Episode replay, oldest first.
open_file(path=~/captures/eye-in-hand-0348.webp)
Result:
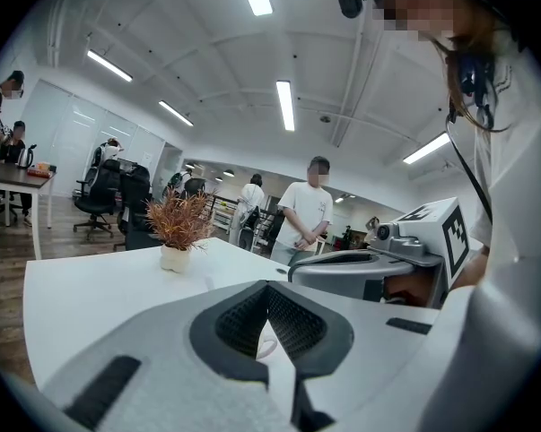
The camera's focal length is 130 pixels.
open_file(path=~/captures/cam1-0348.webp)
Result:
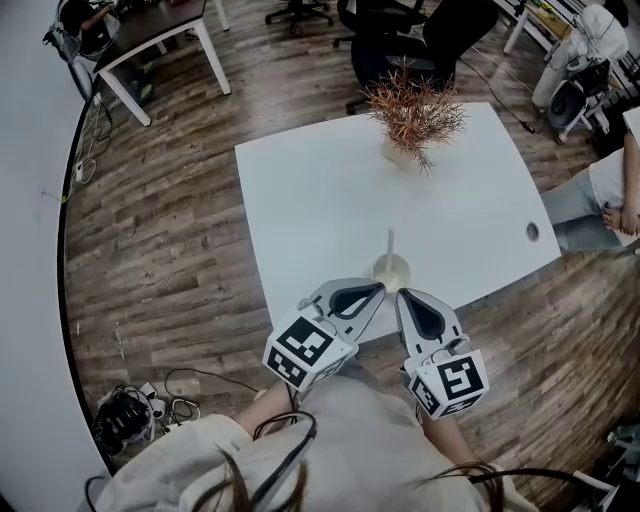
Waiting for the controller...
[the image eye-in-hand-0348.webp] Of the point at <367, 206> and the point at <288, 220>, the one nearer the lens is the point at <288, 220>.
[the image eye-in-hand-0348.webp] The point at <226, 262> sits 0.58 meters from the camera.
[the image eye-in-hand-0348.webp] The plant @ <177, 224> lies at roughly 0.31 meters from the camera.
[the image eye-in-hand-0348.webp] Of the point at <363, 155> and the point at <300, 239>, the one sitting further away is the point at <363, 155>.
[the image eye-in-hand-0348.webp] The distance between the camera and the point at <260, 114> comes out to 3.40 meters.
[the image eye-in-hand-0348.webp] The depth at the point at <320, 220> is 1.21 meters.
